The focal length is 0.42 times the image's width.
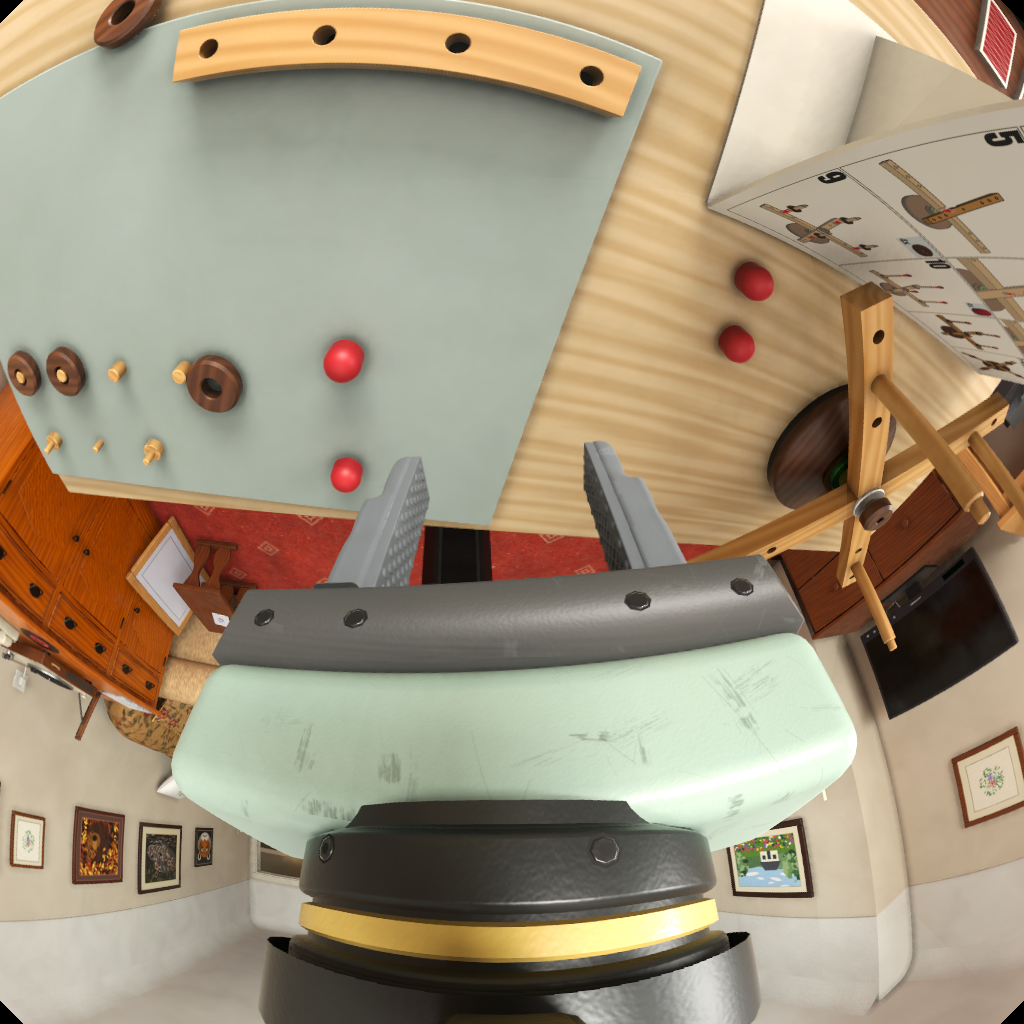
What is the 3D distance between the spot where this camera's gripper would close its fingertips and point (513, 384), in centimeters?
12.7

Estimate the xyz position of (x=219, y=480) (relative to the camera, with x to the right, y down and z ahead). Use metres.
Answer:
(-0.252, -0.027, 0.308)

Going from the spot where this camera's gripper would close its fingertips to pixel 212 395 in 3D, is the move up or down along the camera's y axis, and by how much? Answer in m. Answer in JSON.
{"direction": "up", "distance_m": 0.065}

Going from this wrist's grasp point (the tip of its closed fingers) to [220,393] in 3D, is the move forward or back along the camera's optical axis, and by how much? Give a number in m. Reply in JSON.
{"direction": "forward", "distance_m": 0.077}

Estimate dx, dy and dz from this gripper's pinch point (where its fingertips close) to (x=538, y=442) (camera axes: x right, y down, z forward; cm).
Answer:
(2.3, -3.8, 16.1)

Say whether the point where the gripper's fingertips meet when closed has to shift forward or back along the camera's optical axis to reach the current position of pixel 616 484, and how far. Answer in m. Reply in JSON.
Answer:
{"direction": "back", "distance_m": 0.036}

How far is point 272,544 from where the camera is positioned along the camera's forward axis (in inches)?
66.19

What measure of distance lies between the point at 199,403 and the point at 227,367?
0.040 meters

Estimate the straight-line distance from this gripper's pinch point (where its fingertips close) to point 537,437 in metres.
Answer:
0.164

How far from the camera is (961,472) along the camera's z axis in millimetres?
137

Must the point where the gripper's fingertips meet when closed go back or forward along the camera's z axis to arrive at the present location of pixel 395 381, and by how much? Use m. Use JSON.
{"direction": "forward", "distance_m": 0.097}

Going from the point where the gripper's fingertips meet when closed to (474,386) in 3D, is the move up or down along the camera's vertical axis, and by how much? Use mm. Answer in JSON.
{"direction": "up", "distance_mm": 66}

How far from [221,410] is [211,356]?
0.134 feet

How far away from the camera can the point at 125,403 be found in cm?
23.2

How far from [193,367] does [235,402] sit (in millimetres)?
40

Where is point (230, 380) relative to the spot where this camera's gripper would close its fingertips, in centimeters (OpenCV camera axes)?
(-18.1, -7.0, 6.5)

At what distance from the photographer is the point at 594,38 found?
108 millimetres

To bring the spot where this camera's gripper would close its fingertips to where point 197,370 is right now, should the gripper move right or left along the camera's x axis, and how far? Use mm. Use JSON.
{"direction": "left", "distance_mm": 204}

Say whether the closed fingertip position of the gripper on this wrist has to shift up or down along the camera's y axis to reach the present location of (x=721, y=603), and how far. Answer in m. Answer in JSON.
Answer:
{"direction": "down", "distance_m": 0.032}

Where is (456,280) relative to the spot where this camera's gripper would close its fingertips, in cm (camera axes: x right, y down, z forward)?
(-2.8, -11.3, 4.9)
